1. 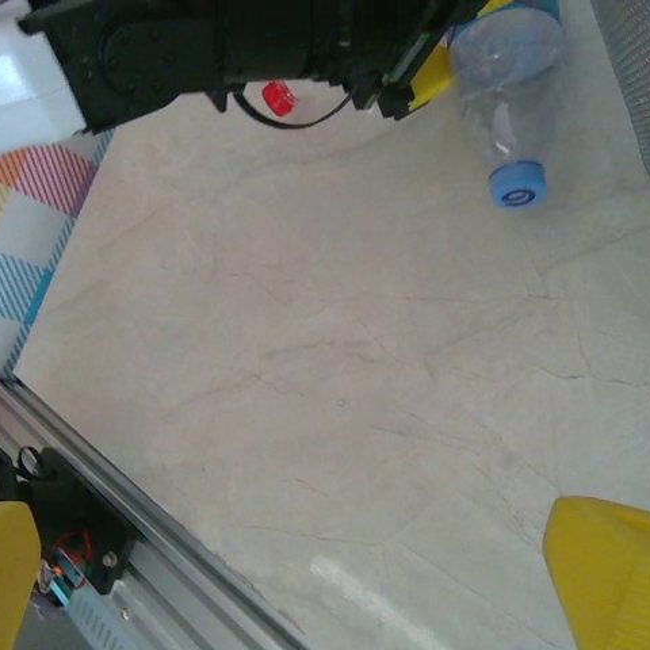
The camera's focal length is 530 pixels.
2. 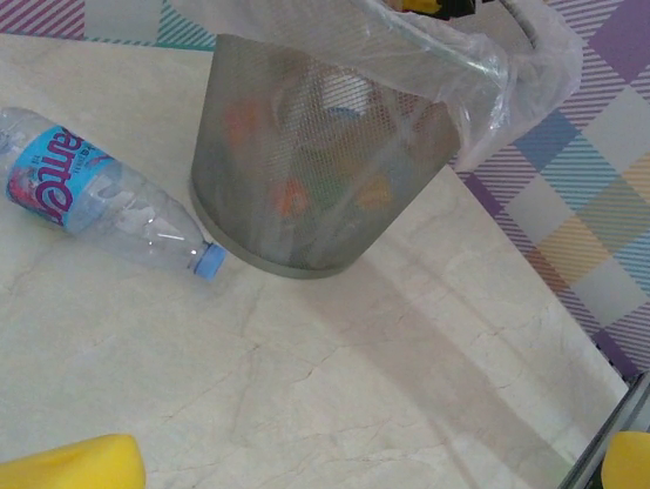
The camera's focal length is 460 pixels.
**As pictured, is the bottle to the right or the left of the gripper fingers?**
Left

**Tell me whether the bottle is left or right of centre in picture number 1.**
Right

